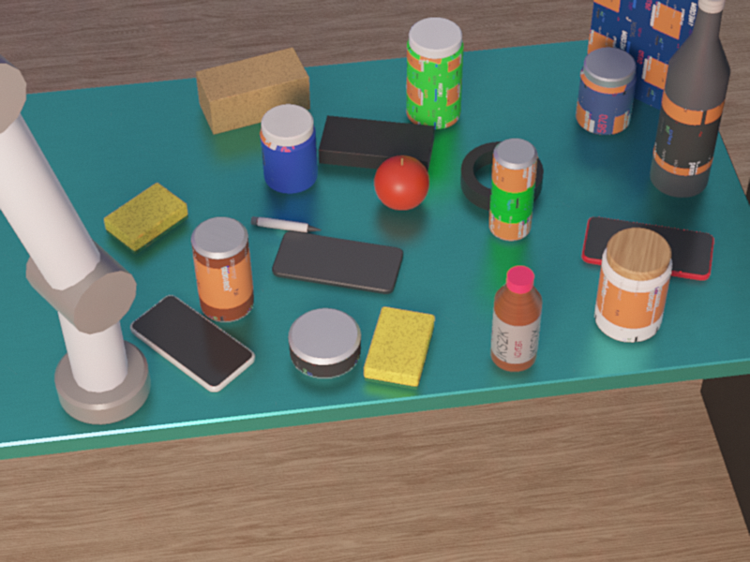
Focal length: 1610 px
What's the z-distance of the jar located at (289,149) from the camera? The jar located at (289,149) sits about 2.02 meters away.
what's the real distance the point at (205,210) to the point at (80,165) I'd say 0.19 meters.
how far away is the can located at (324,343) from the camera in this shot I'd say 1.88 meters.
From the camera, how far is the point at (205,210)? Roughly 2.07 meters from the viewpoint.
